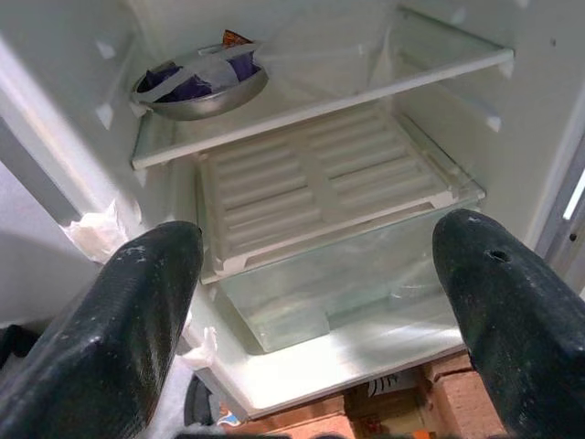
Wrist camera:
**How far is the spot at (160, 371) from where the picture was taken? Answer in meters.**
0.08 meters

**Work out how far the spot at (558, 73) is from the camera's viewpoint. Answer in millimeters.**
324 millimeters

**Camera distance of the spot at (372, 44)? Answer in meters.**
0.31 meters

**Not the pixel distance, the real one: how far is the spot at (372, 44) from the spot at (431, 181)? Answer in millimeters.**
225 millimeters

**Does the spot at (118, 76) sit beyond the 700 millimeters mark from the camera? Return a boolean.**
False

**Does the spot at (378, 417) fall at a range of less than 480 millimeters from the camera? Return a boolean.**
False

